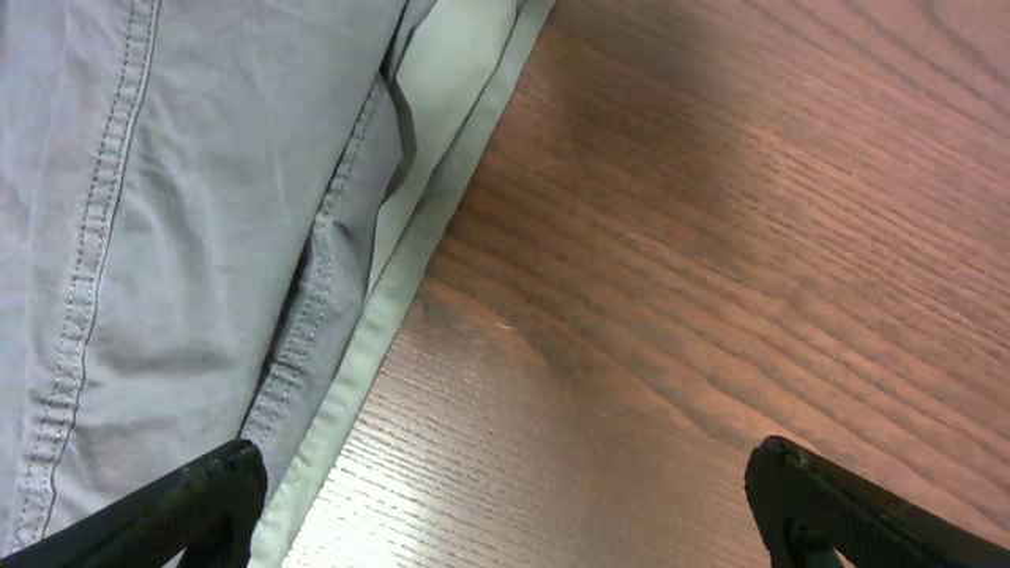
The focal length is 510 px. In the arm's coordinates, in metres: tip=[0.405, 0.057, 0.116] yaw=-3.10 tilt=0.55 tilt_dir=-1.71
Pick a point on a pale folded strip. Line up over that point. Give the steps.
Pale folded strip: pixel (434, 221)
Where the gripper would land: (473, 386)
Offset right in the picture ~ -0.018 m
Offset up in the picture ~ 0.069 m
Picture right, in the arm's axes = (cos(yaw), sin(yaw)) = (cos(-3.10), sin(-3.10)) = (-0.999, -0.042)
Picture up, in the arm's axes = (-sin(yaw), cos(yaw)) = (0.042, -0.999)
Move = offset right * picture right + offset up * picture up = -0.018 * (-0.999, -0.042) + 0.069 * (0.042, -0.999) = (0.021, -0.068) m
Target = tip + move = (0.405, 0.057) + (0.021, -0.068) = (0.426, -0.011) m
Distance to move = sqrt(0.021**2 + (-0.068)**2) = 0.071 m
Lined up already (within 0.02 m)? 0.071 >= 0.02, so no
